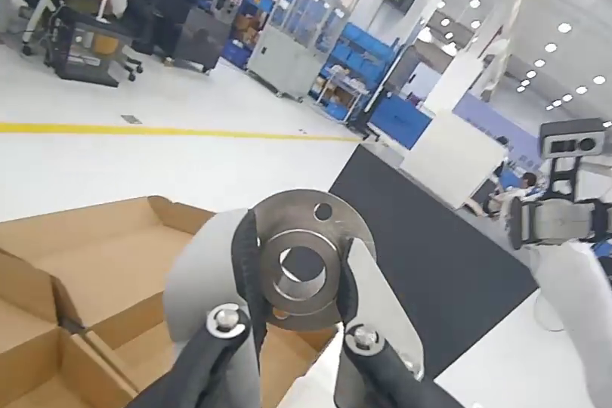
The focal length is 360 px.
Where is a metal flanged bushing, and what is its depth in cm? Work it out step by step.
Pixel: (293, 220)
Edge pixels: (310, 189), (323, 328)
Apparent size = sqrt((323 - 310)^2 + (328 - 189)^2) = 140 px
Physical size: about 5.2 cm
Depth = focal length * physical size / apparent size = 360 * 5.2 / 140 = 13.4 cm
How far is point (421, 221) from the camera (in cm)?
120.2
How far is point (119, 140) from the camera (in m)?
2.324
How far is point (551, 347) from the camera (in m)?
3.547
